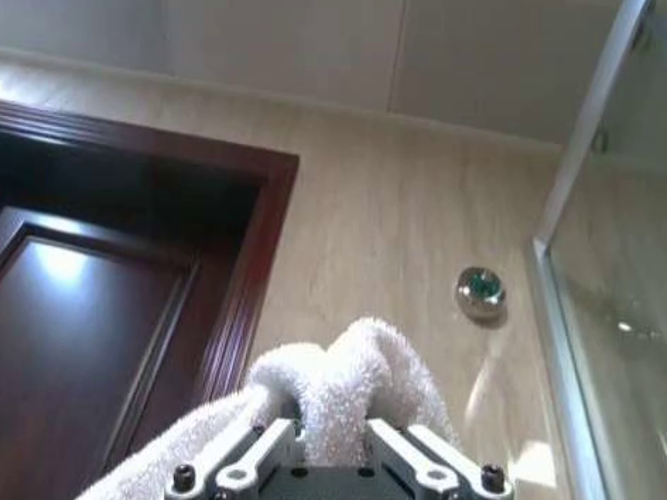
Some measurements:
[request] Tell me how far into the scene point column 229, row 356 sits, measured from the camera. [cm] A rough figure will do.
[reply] 75 cm
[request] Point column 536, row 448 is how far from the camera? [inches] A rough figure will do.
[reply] 28 in
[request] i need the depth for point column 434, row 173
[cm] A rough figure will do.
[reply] 115 cm
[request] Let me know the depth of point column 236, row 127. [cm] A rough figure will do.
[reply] 119 cm
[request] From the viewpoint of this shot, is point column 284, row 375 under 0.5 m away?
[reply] yes
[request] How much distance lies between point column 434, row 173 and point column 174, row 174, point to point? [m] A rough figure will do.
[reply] 0.63 m
